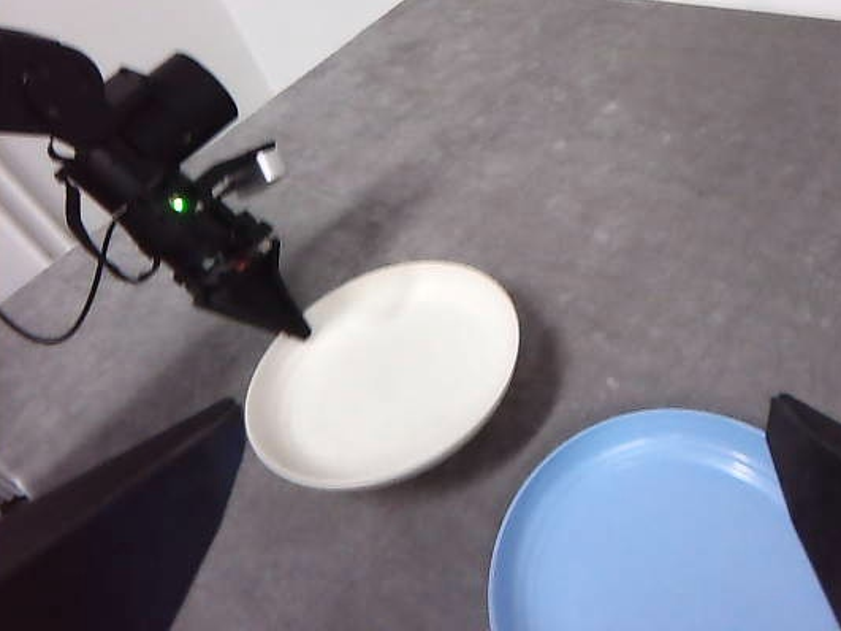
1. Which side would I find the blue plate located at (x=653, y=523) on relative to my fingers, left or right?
right
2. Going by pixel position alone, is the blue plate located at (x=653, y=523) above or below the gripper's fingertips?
below
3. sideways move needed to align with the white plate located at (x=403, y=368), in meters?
0.075 left
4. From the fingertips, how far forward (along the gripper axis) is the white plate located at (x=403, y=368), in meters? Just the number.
0.353
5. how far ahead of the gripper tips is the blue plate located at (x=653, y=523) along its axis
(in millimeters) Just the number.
224
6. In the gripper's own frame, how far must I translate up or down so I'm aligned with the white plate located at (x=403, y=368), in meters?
0.200 down
